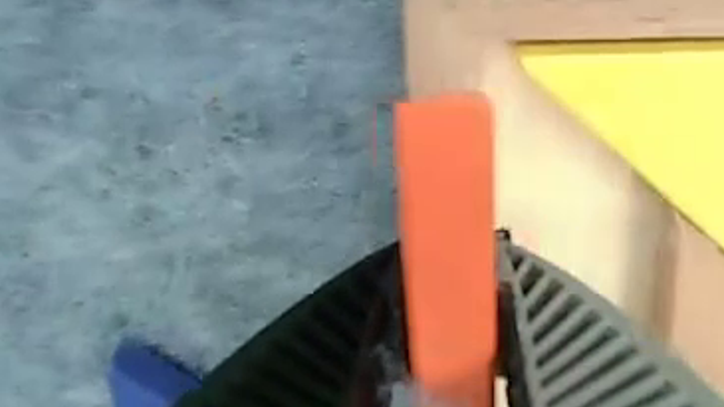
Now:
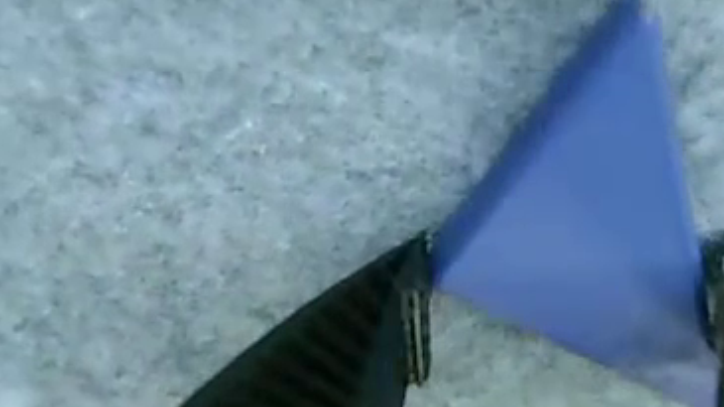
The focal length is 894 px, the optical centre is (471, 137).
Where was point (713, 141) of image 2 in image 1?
hidden
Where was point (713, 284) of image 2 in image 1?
on the gripper
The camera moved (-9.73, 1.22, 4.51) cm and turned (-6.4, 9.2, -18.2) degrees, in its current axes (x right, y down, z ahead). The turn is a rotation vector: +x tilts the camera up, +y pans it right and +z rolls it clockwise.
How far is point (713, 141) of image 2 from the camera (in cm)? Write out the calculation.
Same point in image 1: hidden, so can't triangulate
Estimated depth ≈ 11.1 cm
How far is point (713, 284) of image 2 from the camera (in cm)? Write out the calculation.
Same point in image 1: it moves with the camera, so can't triangulate
Estimated depth ≈ 11.4 cm
